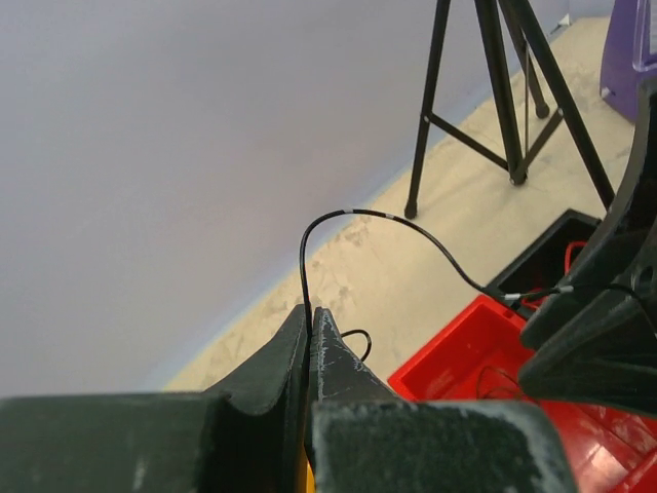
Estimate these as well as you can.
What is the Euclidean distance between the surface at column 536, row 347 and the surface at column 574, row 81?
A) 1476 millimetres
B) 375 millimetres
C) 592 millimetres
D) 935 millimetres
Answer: C
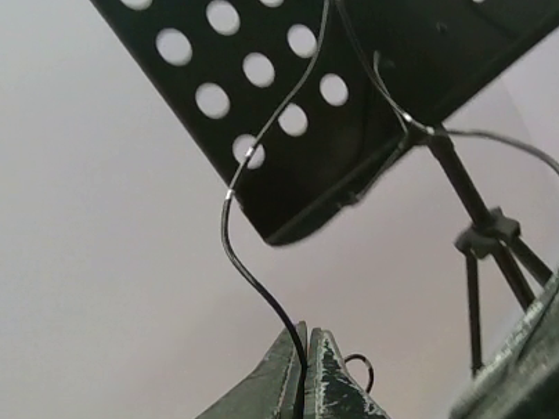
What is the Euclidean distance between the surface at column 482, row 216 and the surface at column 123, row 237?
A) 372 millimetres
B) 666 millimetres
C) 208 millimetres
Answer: A
